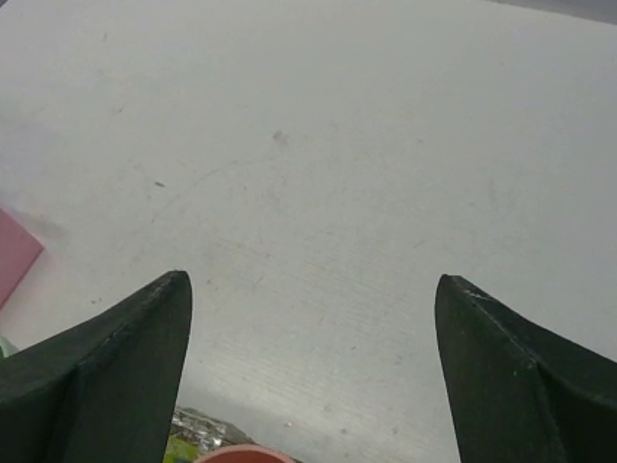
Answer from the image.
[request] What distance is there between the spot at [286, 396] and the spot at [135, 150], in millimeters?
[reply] Roughly 314 mm in a straight line.
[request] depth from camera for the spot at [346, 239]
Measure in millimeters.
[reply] Estimated at 516 mm.
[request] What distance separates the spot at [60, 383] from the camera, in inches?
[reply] Close to 3.1 in.
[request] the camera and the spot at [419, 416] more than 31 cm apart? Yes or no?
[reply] Yes
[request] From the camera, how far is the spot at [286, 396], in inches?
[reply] About 17.9 in.
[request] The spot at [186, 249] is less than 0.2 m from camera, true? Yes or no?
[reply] No
